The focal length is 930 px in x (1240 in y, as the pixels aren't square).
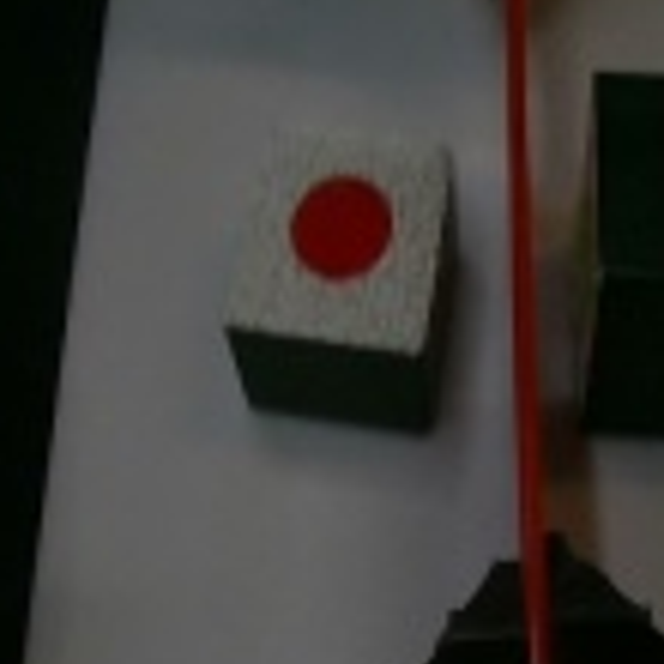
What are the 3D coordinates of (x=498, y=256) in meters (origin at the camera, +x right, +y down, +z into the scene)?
(0.032, -0.011, 0.178)

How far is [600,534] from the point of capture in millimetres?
151

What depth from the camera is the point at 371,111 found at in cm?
19.6

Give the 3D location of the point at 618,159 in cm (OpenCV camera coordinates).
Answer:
(4.4, -2.0, 14.1)

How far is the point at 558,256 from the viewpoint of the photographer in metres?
0.177

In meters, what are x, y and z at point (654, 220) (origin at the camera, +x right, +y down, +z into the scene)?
(0.048, -0.013, 0.135)

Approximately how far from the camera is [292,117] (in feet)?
0.649

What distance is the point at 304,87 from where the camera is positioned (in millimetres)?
201

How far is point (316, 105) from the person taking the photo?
0.651 ft

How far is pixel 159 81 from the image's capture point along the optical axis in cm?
20.6

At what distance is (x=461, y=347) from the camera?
170 millimetres

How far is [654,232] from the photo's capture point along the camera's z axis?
5.30 inches
